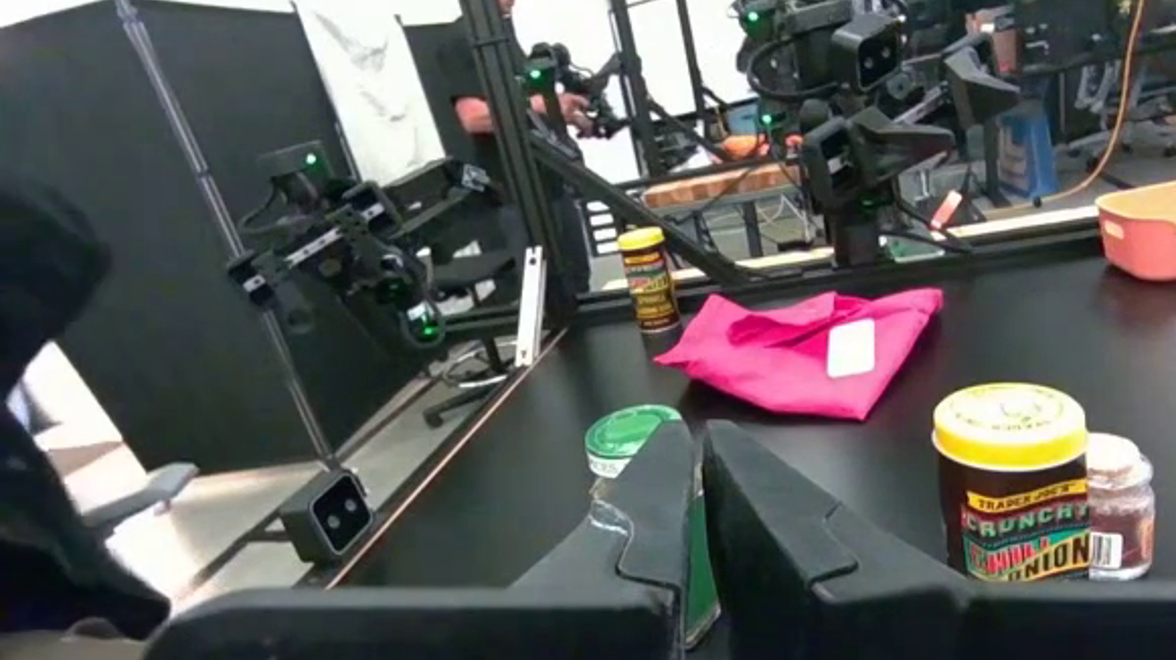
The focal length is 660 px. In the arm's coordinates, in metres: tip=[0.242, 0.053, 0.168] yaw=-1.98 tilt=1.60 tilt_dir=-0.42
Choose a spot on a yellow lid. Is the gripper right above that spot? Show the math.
Yellow lid: at (1009, 426)
Spot straight below the gripper: below the image
Gap right in the image ≈ 0.101 m
Gap up in the image ≈ 0.106 m
Image right, in the arm's axes = (cos(yaw), sin(yaw)) = (cos(-1.98), sin(-1.98)) = (-0.398, -0.917)
Image up, in the arm's axes = (-sin(yaw), cos(yaw)) = (0.917, -0.398)
Move = gap right · image right + gap up · image up = 0.101 · (-0.398, -0.917) + 0.106 · (0.917, -0.398) = (0.057, -0.135) m
Target = tip + move = (0.242, 0.053) + (0.057, -0.135) = (0.299, -0.082) m
Distance to move = √(0.057² + (-0.135)²) = 0.147 m
Lined up (within 0.02 m)? 0.147 ≥ 0.02, so no
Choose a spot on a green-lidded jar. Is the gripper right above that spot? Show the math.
Green-lidded jar: at (622, 430)
Spot straight below the gripper: below the image
Gap right in the image ≈ -0.037 m
Gap up in the image ≈ 0.161 m
Image right, in the arm's axes = (cos(yaw), sin(yaw)) = (cos(-1.98), sin(-1.98)) = (-0.398, -0.917)
Image up, in the arm's axes = (-sin(yaw), cos(yaw)) = (0.917, -0.398)
Move = gap right · image right + gap up · image up = -0.037 · (-0.398, -0.917) + 0.161 · (0.917, -0.398) = (0.162, -0.030) m
Target = tip + move = (0.242, 0.053) + (0.162, -0.030) = (0.404, 0.023) m
Distance to move = √(0.162² + (-0.030)²) = 0.165 m
Lined up (within 0.02 m)? 0.165 ≥ 0.02, so no
